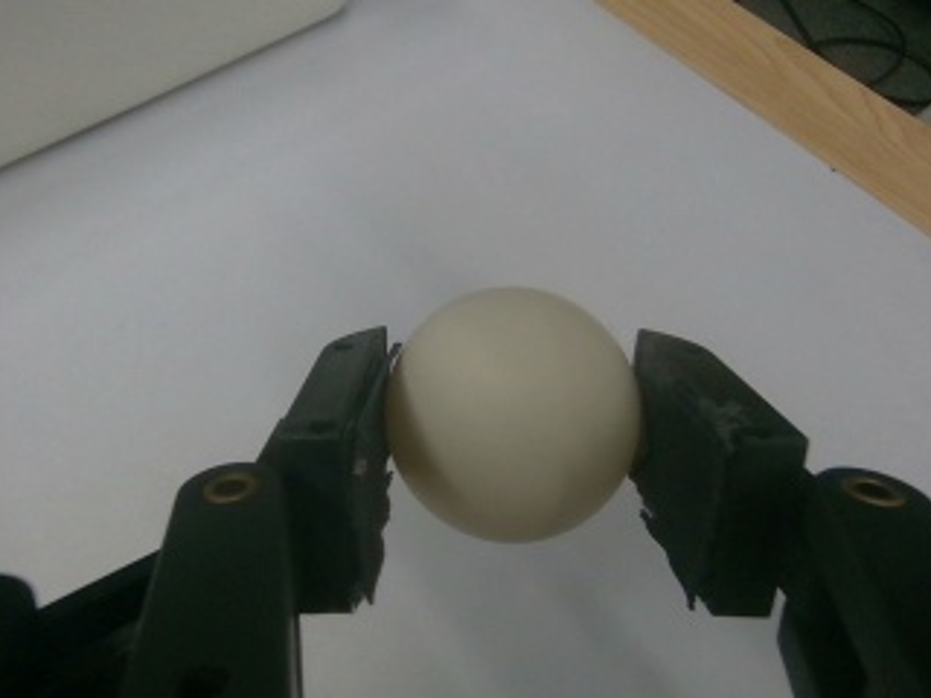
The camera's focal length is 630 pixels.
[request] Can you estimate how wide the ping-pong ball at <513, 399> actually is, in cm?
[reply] 3.7 centimeters
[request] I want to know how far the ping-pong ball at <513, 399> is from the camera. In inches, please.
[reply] 3.5 inches
